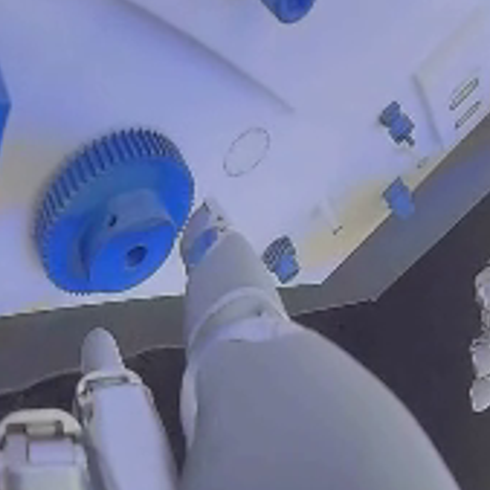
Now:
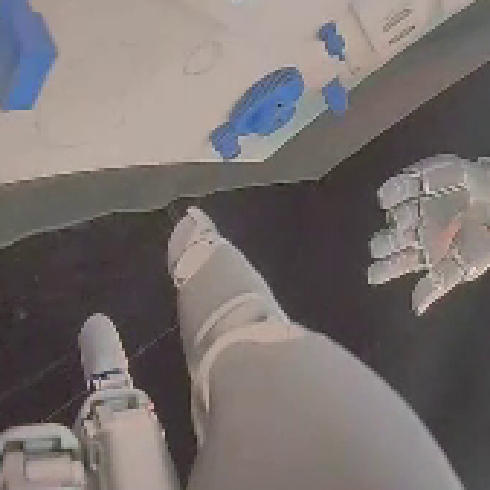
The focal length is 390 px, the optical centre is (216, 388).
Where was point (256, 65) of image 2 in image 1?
[312, 160]
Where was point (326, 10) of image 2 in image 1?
[390, 86]
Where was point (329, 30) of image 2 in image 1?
[393, 112]
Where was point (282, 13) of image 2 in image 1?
[342, 84]
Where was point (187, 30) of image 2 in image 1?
[224, 106]
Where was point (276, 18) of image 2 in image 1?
[335, 93]
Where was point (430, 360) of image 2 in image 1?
out of view
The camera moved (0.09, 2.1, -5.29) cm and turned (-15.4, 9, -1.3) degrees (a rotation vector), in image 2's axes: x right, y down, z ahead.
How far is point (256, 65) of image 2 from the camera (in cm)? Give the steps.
Same point in image 1: (312, 160)
Lens distortion: too large to triangulate
Depth by eye ≈ 21.8 cm
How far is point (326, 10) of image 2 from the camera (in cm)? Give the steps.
Same point in image 1: (390, 86)
Lens distortion: too large to triangulate
Depth by eye ≈ 19.1 cm
